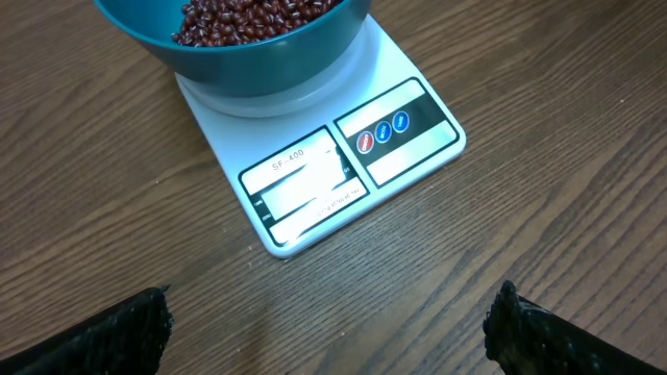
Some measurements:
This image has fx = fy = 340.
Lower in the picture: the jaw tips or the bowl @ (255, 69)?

the jaw tips

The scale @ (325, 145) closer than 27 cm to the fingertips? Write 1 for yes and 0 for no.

1

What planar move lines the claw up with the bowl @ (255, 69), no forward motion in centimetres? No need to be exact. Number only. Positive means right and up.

-4, 5

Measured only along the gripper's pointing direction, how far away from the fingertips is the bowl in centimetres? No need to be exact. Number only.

11

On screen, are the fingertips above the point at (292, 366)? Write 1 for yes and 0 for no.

1

